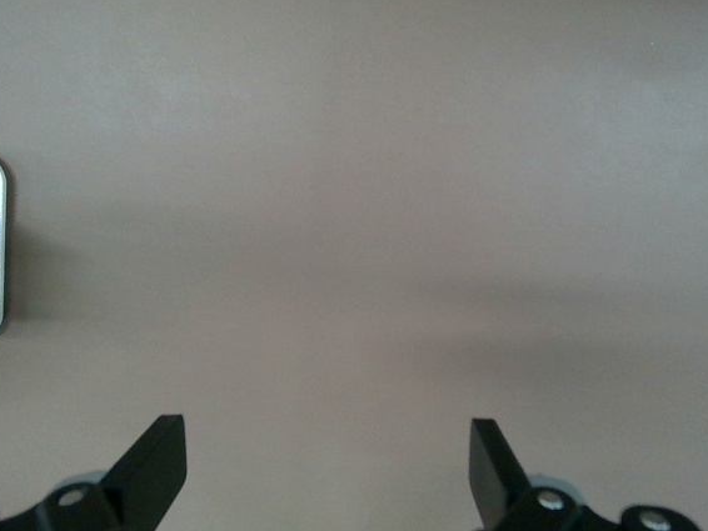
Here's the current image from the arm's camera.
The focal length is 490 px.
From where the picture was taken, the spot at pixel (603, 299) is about 572 mm away.
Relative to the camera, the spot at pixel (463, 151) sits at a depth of 538 mm.
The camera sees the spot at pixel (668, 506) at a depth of 628 mm.
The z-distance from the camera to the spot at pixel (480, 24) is 511 mm.
